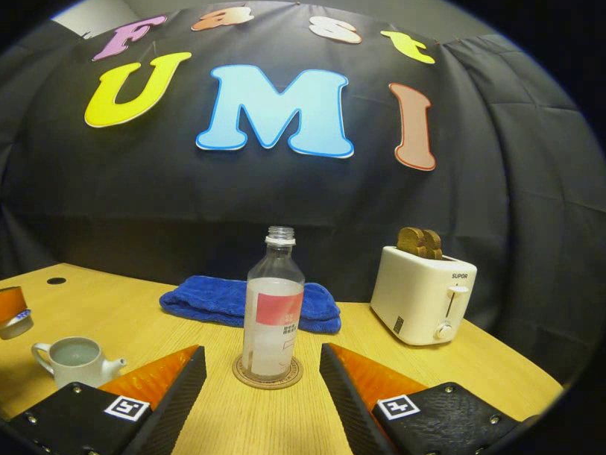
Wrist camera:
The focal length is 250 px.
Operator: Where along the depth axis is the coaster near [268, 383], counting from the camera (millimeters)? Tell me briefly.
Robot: Estimated at 206mm.
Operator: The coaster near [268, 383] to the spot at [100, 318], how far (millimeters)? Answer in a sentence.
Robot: They're about 303mm apart.
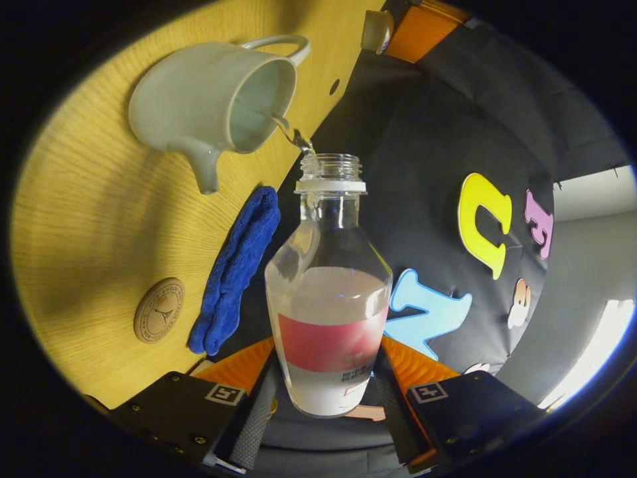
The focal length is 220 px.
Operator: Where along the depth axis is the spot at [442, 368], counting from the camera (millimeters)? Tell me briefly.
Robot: Estimated at 74mm.
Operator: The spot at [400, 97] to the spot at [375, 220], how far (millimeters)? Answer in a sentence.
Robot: They're about 465mm apart.
